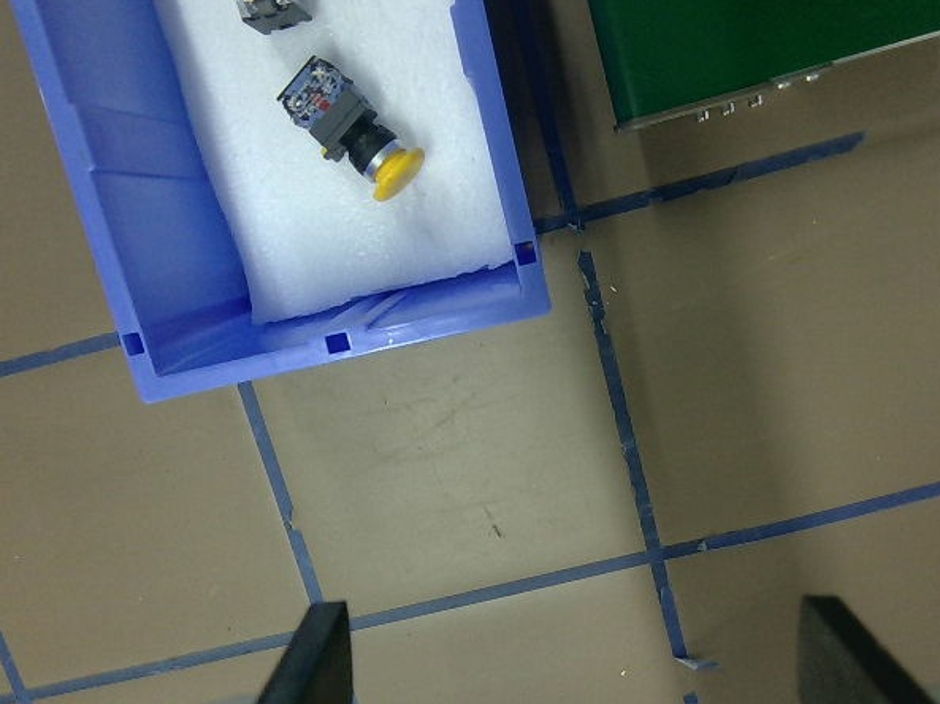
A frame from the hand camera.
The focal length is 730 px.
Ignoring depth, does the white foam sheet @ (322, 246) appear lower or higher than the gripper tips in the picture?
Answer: higher
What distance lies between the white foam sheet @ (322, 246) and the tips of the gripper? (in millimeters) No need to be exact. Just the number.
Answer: 333
